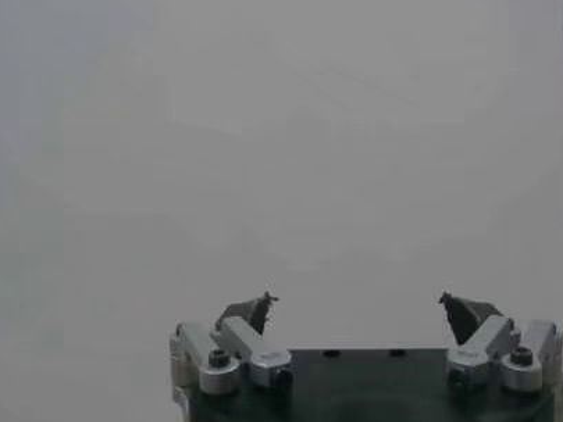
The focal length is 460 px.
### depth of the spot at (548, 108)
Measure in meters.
The camera is 0.791 meters from the spot at (548, 108).

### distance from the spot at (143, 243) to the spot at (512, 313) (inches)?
Best guess: 23.4 inches.

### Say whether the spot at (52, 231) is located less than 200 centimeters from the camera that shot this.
Yes

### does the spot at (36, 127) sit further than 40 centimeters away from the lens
Yes

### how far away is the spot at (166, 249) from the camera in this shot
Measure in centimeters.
Estimated at 73.9 centimeters.

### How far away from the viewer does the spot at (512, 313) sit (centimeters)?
70.1 centimeters from the camera.

